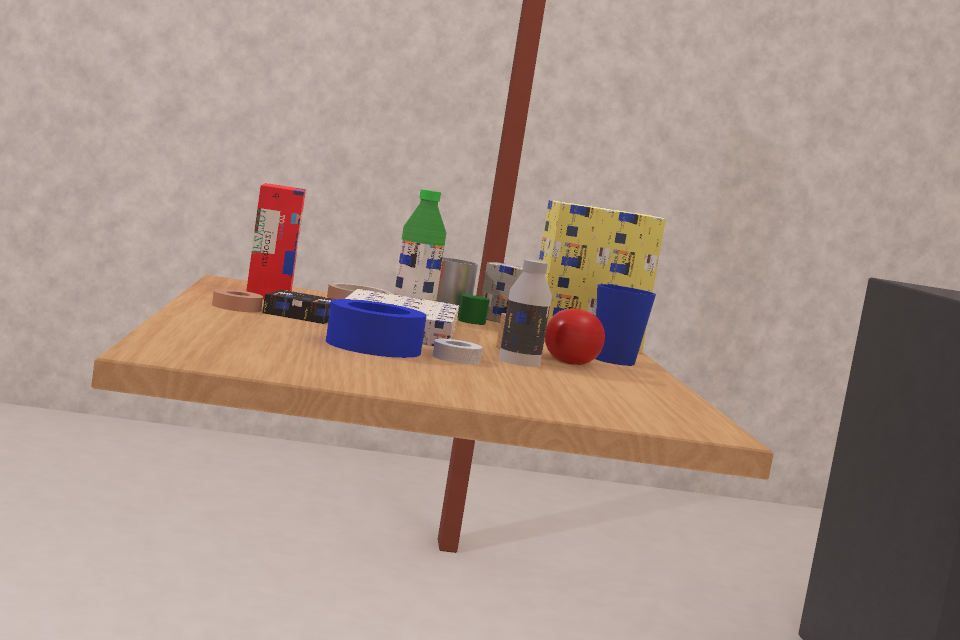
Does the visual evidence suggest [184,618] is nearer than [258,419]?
Yes

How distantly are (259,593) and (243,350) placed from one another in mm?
1676

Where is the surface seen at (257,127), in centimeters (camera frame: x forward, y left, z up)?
(419.8, 75.3, 65.1)

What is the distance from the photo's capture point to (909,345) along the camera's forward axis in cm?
278.6

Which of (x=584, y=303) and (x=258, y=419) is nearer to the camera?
(x=584, y=303)

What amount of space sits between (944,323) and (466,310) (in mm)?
1277

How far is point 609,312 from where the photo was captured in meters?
1.66

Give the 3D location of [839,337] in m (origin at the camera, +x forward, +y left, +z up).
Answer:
(4.511, -1.306, -0.064)

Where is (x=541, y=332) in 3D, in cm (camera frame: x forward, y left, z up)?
(153.6, -7.6, -1.5)

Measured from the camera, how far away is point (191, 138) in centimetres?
418.1

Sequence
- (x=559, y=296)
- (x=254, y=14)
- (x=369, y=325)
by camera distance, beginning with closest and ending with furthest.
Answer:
1. (x=369, y=325)
2. (x=559, y=296)
3. (x=254, y=14)

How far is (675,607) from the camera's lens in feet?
10.64

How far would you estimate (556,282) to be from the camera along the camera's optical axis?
5.817 ft

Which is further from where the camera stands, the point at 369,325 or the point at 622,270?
the point at 622,270

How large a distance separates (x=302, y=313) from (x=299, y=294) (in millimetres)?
60

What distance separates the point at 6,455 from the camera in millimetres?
3643

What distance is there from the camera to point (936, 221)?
4.49m

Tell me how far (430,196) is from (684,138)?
8.946 ft

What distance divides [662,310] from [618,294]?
9.245 ft

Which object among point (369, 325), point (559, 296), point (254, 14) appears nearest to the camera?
point (369, 325)

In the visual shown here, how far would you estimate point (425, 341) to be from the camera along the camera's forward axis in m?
1.58

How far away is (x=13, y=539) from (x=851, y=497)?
2010 mm

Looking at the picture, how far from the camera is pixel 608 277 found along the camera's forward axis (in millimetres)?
1791
